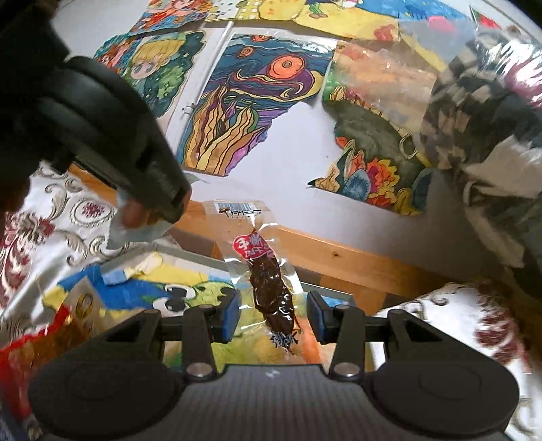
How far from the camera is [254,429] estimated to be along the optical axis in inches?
1.45

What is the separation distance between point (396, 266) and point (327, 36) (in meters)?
0.538

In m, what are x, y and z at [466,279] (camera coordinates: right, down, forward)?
(0.420, 0.097, 0.425)

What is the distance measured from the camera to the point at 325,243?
1.320ft

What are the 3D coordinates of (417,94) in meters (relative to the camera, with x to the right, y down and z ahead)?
(0.316, -0.310, 0.425)

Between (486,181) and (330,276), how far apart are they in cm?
28.1

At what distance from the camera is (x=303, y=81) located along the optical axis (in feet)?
1.534

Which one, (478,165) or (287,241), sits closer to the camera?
(478,165)

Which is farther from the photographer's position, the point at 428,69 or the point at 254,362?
the point at 428,69

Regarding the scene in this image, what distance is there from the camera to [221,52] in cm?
49.0

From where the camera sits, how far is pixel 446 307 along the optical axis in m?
0.263

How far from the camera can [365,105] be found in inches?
17.44

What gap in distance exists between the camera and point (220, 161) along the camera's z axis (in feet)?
1.631

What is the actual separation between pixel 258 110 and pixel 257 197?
187mm

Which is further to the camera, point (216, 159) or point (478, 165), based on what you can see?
point (216, 159)

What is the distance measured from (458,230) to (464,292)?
0.223 m

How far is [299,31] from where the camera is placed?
0.462 metres
